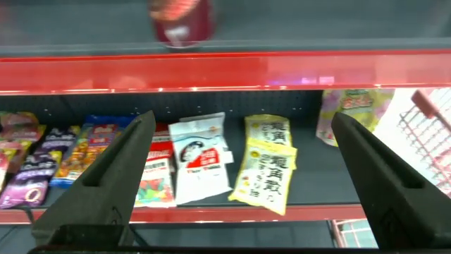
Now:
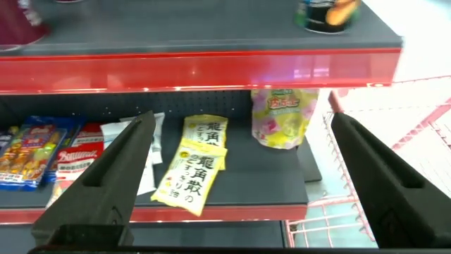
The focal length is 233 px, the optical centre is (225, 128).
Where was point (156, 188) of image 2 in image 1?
[232, 188]
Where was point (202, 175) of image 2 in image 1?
[278, 174]
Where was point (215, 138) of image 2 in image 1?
[282, 138]
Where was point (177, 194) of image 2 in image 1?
[257, 193]
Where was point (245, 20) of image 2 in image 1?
[412, 20]
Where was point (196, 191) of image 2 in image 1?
[276, 191]
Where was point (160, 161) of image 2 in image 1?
[231, 160]
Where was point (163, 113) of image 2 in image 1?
[223, 113]
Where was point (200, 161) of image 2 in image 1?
[273, 161]
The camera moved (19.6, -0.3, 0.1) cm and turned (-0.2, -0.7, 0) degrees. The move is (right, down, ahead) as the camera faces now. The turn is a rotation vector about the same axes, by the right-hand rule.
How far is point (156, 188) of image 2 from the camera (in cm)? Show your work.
Match in image 1: (232, 188)
Lens distortion: small
Corrected for the turn = (232, 188) rotated by (0.2, 0.7, 0) degrees = (235, 187)
Disparity in x = 235 − 156 = 79 px
Pixels from centre = 235 − 225 = 10 px
Depth = (focal length × move right − pixels from centre × move ahead) / disparity = (233 × 19.6 − 10 × 0.1) / 79 = (4566.8 − 1) / 79 = 4565.8 / 79 = 57.8 cm
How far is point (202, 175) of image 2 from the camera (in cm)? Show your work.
Match in image 1: (278, 174)
Lens distortion: small
Corrected for the turn = (278, 174) rotated by (0.2, 0.7, 0) degrees = (281, 173)
Disparity in x = 281 − 202 = 79 px
Pixels from centre = 281 − 225 = 56 px
Depth = (focal length × move right − pixels from centre × move ahead) / disparity = (233 × 19.6 − 56 × 0.1) / 79 = (4566.8 − 5.6) / 79 = 4561.2 / 79 = 57.7 cm
